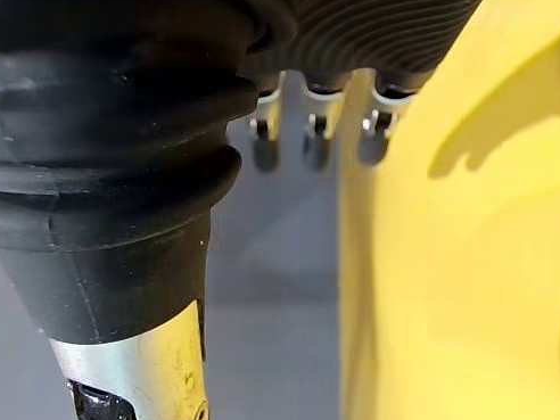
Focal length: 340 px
[request] Point (143,266) or point (348,54): which one is farther away from the camera?
a: point (348,54)
b: point (143,266)
[reply] a
[request] Tell me the distance between the camera and point (406,91).
a: 20.3 centimetres
b: 12.6 centimetres
c: 32.5 centimetres
[reply] b
[request] Which of point (390,68) and point (172,237) is the camera farther from?
a: point (172,237)
b: point (390,68)
[reply] b
